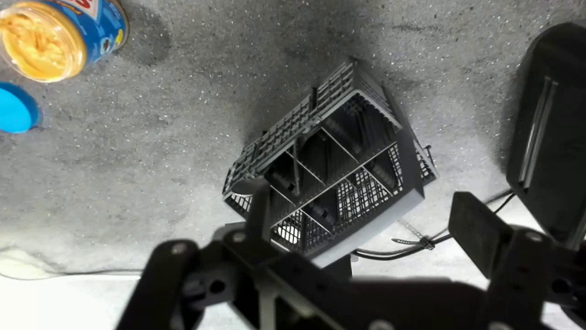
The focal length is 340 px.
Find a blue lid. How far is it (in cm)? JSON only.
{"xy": [19, 109], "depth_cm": 47.0}
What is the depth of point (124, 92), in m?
0.470
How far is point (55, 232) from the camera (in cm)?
63.6
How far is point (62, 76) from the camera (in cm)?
32.9
